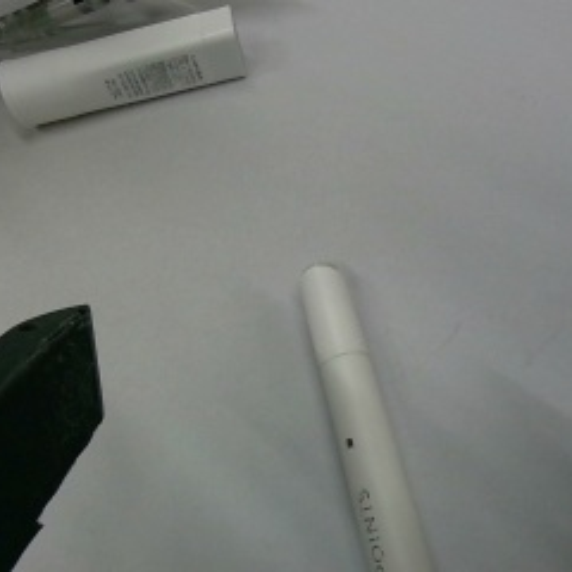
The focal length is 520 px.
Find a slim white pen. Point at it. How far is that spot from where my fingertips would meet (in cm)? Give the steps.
Where the fingertips would meet: pixel (342, 315), depth ≈ 11.2 cm
Slim white pen: pixel (358, 418), depth ≈ 11.3 cm
Ahead = object depth - fingertip depth = 11.3 - 11.2 = 0.1 cm
Right of the fingertips ≈ 0.4 cm
Down from the fingertips ≈ 2.2 cm
Straight-line distance = √(ahead² + right² + down²) = √(0.1² + 0.4² + 2.2²) = 2.2 cm
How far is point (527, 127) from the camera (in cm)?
16.3
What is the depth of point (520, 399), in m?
0.121
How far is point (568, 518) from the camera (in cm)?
10.7
